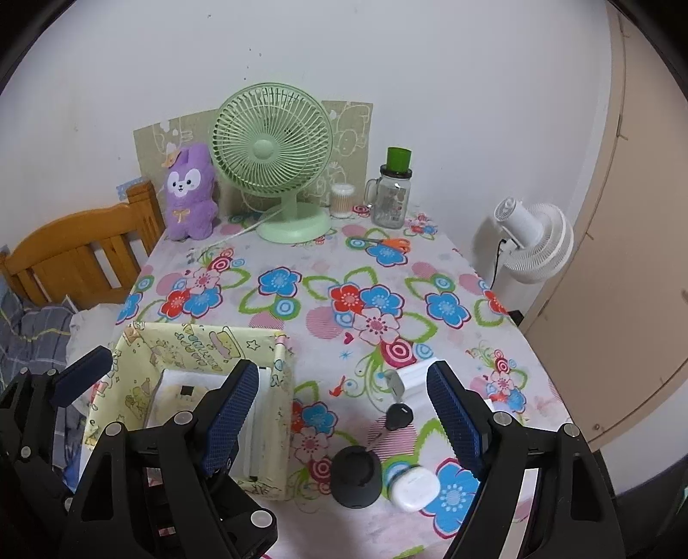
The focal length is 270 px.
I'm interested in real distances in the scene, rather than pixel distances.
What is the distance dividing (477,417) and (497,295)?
1.277 metres

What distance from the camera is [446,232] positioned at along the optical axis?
821mm

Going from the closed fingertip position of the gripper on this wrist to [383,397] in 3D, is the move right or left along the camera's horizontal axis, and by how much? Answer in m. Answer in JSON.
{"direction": "right", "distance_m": 0.049}

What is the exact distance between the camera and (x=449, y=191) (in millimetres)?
715

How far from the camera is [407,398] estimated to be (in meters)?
0.297

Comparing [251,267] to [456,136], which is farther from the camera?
[456,136]

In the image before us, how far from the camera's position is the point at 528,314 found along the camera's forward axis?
1234mm

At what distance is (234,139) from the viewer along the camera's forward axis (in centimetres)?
35.4

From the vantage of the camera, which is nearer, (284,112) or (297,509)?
(297,509)

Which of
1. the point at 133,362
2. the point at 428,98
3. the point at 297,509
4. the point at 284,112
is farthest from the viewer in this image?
the point at 428,98

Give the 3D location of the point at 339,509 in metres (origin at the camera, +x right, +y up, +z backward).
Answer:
(-0.003, -0.216, -0.203)

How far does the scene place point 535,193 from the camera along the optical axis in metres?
0.752

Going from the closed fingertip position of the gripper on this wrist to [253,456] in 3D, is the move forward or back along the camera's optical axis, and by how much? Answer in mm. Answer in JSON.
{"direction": "forward", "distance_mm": 68}

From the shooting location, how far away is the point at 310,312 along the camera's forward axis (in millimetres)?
399

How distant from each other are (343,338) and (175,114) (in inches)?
24.41

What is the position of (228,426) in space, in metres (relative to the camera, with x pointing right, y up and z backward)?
(-0.041, -0.048, -0.081)

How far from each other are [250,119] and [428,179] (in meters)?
0.526

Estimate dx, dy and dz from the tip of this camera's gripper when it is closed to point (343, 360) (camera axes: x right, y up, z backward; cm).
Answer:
(0.1, -5.0, -21.1)

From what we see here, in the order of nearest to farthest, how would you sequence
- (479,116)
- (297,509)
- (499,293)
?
(297,509)
(479,116)
(499,293)

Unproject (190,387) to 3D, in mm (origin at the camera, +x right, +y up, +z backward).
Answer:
(-185, -113, -271)

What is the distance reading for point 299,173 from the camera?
40.6 centimetres

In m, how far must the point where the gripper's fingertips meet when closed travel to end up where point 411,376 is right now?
0.173

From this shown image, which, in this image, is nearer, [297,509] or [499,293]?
[297,509]

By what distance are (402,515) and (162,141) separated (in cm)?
81.4

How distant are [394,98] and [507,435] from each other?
689mm

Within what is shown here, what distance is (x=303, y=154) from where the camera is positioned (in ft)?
1.248

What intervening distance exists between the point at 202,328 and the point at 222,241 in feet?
1.162
